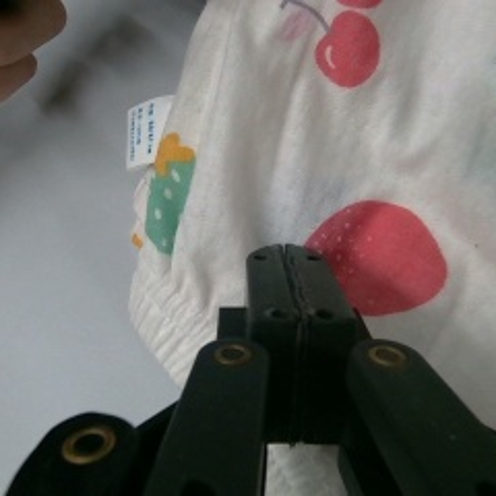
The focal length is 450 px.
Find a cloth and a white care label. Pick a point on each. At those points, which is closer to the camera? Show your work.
Cloth: at (439, 156), depth ≈ 10.1 cm
White care label: at (145, 129), depth ≈ 17.1 cm
Depths: 10.1 < 17.1
Closer to the camera: cloth
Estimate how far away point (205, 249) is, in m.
0.099
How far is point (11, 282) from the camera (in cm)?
19.5
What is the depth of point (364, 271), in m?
0.088
